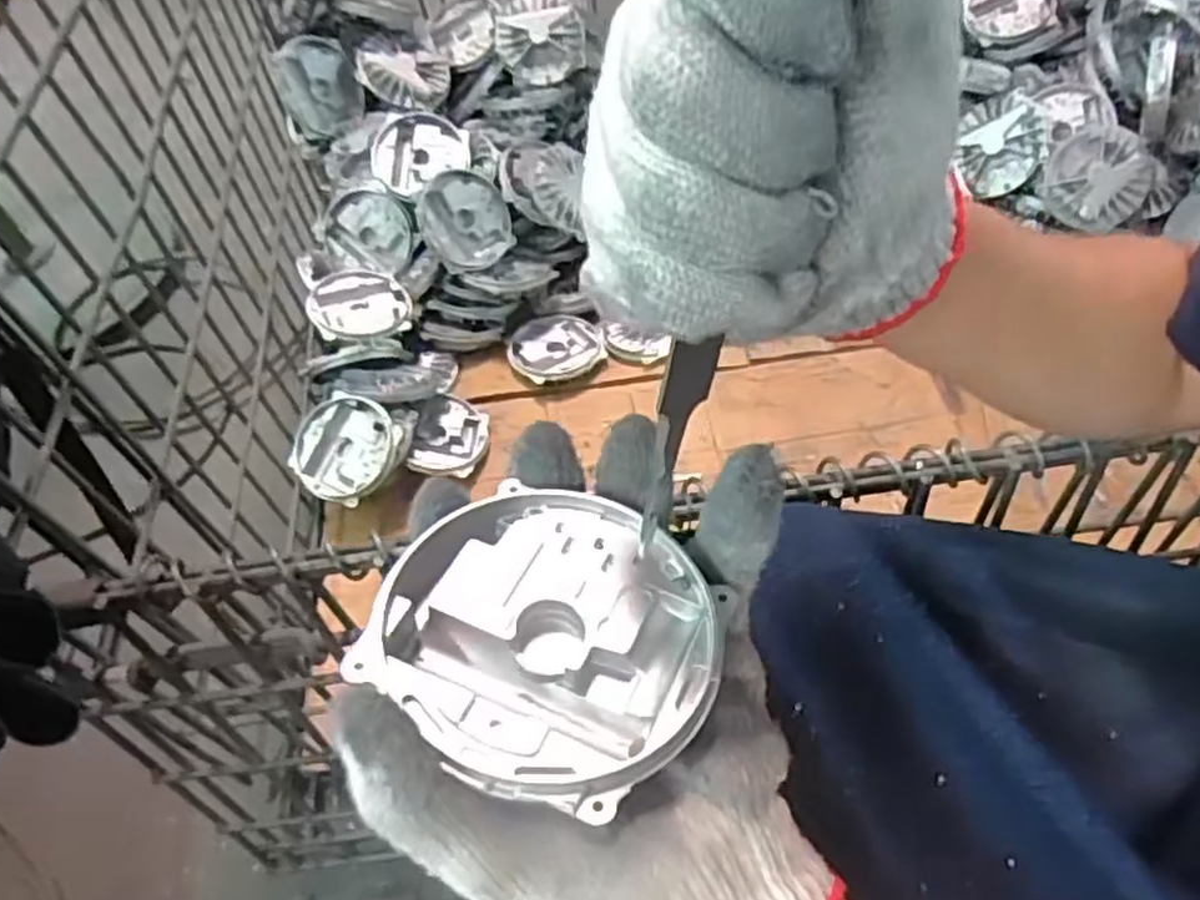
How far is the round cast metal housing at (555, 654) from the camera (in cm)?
27.5
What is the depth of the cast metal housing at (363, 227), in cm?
104.1
